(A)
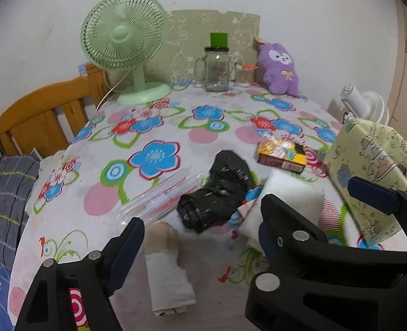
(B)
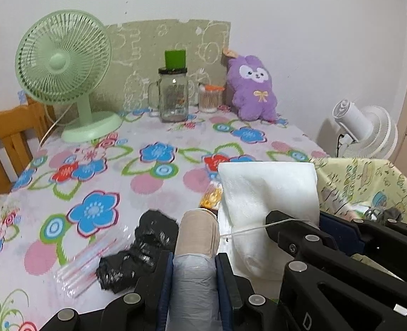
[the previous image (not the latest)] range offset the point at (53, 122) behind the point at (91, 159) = 28.6 centimeters
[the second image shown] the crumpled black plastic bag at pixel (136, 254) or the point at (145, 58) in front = the crumpled black plastic bag at pixel (136, 254)
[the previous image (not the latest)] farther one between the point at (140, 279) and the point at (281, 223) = the point at (140, 279)
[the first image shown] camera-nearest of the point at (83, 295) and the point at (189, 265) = the point at (83, 295)
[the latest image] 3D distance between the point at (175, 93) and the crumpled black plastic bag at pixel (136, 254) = 41.6 centimeters
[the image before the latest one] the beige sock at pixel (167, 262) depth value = 13.4 centimeters
